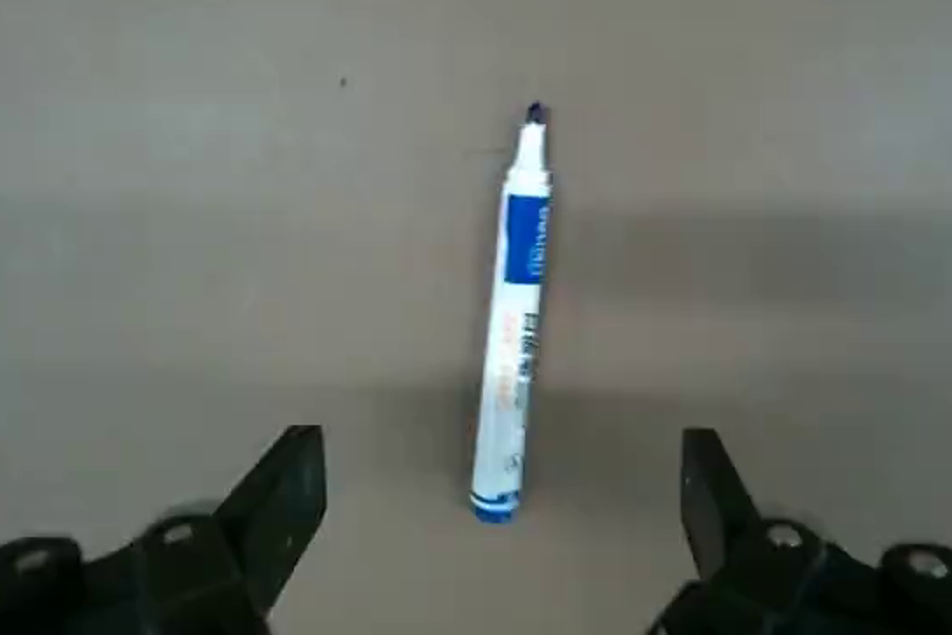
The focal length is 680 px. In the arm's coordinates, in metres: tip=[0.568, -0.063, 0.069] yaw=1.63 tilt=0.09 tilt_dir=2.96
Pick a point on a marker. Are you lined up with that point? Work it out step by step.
Marker: pixel (513, 322)
Spot straight below the gripper: (515, 374)
Gap right in the picture ≈ -0.001 m
Gap up in the picture ≈ 0.016 m
Picture right, in the arm's axes = (cos(yaw), sin(yaw)) = (cos(1.63), sin(1.63)) = (-0.059, 0.998)
Picture up, in the arm's axes = (-sin(yaw), cos(yaw)) = (-0.998, -0.059)
Move = gap right * picture right + gap up * picture up = -0.001 * (-0.059, 0.998) + 0.016 * (-0.998, -0.059) = (-0.016, -0.002) m
Goal = tip + move = (0.568, -0.063) + (-0.016, -0.002) = (0.552, -0.065) m
Length of the move = sqrt((-0.016)^2 + (-0.002)^2) = 0.016 m
Lined up (within 0.02 m)? 0.016 < 0.02, so yes
